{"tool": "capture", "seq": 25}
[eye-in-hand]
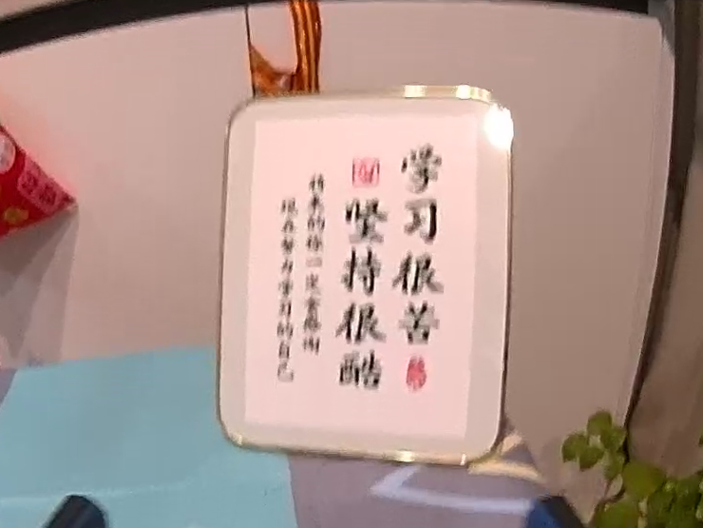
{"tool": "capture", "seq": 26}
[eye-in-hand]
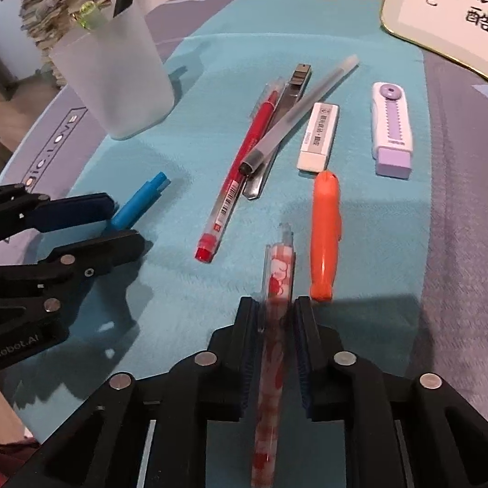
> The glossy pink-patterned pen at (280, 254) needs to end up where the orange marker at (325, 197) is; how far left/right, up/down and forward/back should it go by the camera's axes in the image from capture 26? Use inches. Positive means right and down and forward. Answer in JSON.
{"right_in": 0.9, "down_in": -1.1, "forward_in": 0.3}
